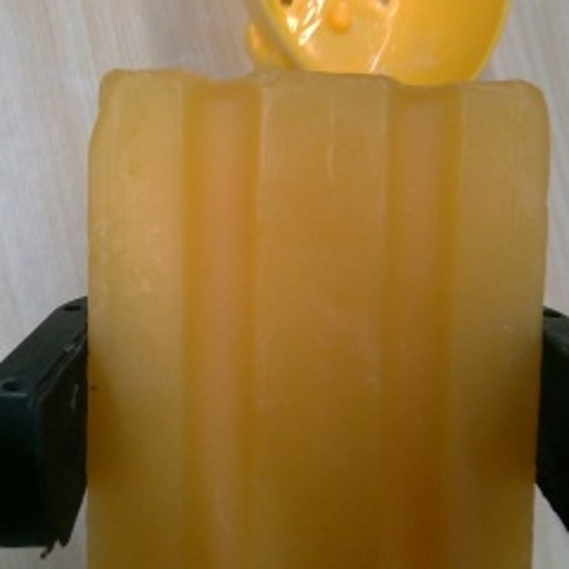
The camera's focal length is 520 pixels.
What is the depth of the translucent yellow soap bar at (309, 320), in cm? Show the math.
True span ≈ 6.6 cm
Edges: (91, 320), (539, 320)
Span in pixels = 539 − 91 = 448 px
Distance from the camera = focal length × true span ÷ span in pixels = 520 × 6.6 ÷ 448 = 7.7 cm
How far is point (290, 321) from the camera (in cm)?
7.3
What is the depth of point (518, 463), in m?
0.08
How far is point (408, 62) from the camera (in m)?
0.17
